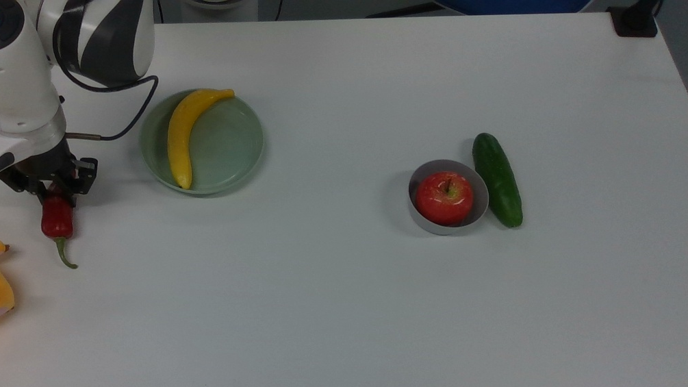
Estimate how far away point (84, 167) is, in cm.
83.4
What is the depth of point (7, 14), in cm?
60.1
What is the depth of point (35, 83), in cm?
64.8
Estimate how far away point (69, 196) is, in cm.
89.1
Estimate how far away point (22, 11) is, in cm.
60.8
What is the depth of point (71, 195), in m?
0.892
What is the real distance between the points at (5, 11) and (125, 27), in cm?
11.9
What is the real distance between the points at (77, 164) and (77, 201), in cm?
9.4
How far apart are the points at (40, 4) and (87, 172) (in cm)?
23.9
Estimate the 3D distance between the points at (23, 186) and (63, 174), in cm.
7.6
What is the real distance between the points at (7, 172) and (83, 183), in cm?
9.9
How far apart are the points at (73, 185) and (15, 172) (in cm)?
7.9
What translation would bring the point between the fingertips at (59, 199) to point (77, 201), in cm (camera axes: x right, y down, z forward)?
3.0, 0.3, -1.0
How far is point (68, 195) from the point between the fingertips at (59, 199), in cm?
4.1
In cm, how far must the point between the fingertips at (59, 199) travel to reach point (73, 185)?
5.9
